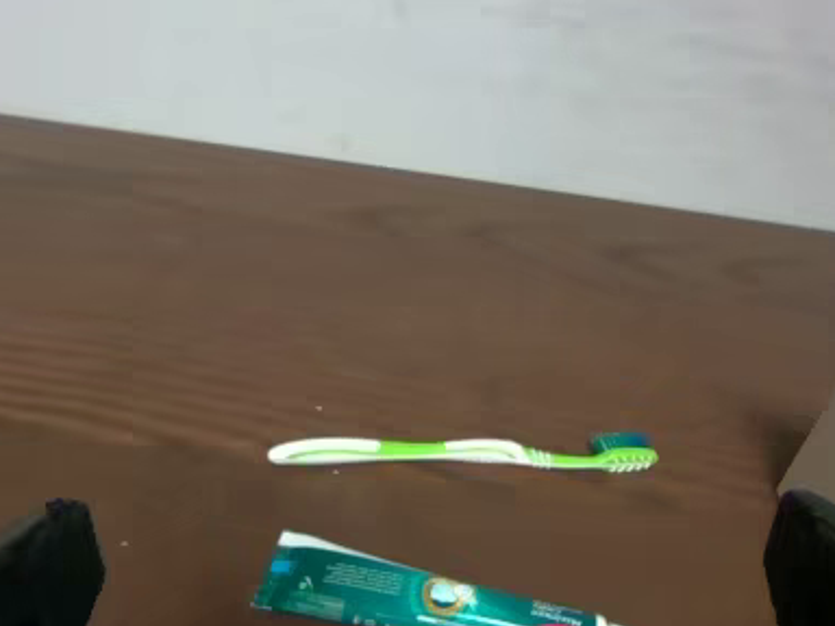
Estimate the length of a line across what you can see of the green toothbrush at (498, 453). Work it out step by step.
Real size ≈ 19.0 cm
Edges: (268, 453), (657, 453)
Size in pixels = 657 - 268 = 389 px
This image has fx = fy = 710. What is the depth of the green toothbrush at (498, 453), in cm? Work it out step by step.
Depth = focal length × real size / size in pixels = 710 × 19.0 / 389 = 34.7 cm
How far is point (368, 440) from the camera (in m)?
0.333
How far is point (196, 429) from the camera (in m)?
0.329
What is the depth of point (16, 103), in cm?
59.3
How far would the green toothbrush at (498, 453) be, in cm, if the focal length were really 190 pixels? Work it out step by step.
Depth = focal length × real size / size in pixels = 190 × 19.0 / 389 = 9.3 cm
